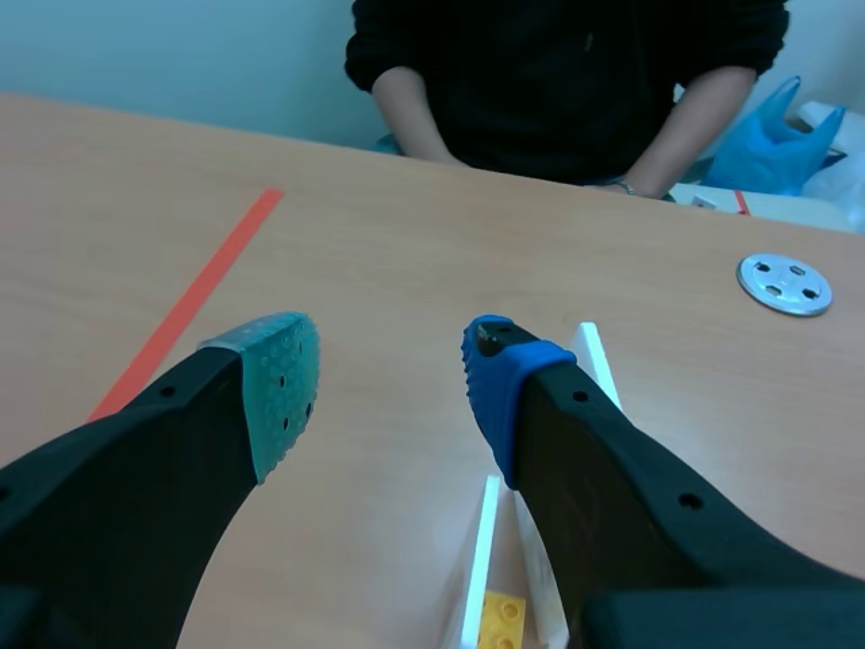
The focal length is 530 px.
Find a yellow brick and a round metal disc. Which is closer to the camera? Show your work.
Yellow brick: pixel (503, 615), depth ≈ 28.3 cm
Round metal disc: pixel (785, 284), depth ≈ 47.0 cm
Depths: 28.3 < 47.0
Closer: yellow brick
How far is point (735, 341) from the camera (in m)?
0.427
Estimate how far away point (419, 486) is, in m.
0.329
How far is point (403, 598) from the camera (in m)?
0.286
